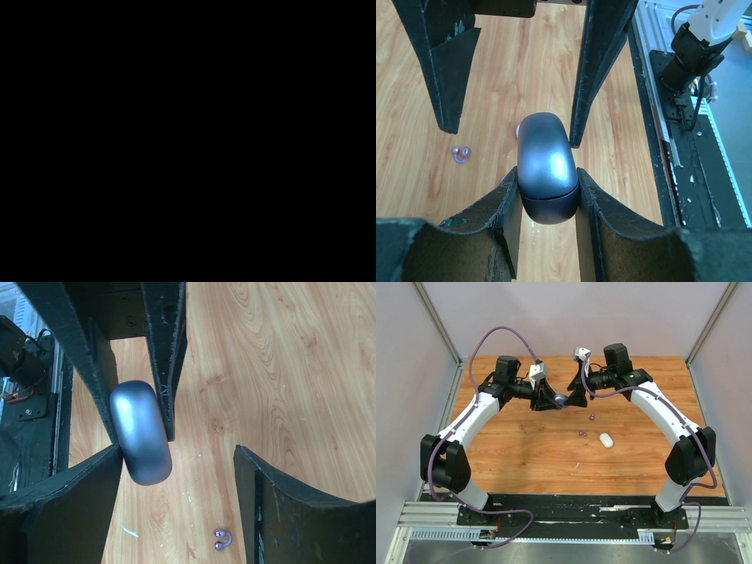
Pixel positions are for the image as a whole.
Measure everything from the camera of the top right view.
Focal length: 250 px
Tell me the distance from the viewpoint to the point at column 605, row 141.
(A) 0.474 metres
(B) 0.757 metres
A
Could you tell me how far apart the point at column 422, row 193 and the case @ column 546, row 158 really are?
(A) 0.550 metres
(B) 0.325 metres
B
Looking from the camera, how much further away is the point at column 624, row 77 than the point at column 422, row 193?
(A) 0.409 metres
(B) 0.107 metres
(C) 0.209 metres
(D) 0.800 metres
C
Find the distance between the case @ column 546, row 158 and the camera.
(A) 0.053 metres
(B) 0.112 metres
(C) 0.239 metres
B
